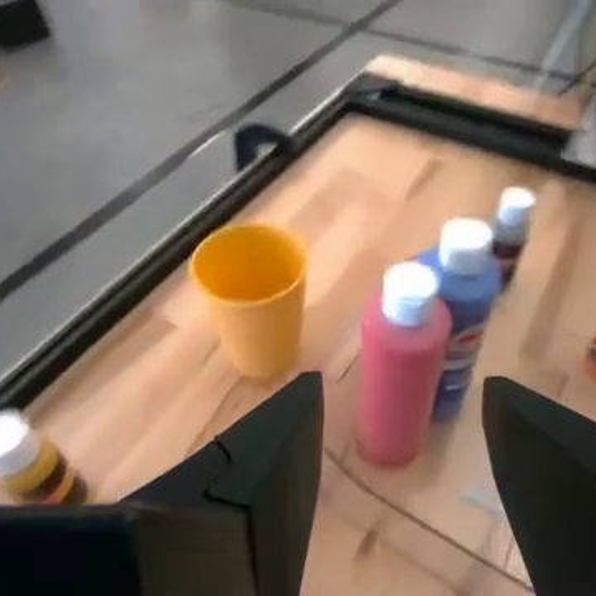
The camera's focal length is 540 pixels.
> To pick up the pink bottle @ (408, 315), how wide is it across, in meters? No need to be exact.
0.05 meters.
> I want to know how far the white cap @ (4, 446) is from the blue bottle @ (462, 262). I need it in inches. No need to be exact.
10 inches.
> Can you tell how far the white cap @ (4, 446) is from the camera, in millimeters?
283 millimeters.
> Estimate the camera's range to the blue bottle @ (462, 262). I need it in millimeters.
299 millimeters.
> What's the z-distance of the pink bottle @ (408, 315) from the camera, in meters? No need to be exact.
0.28 meters.
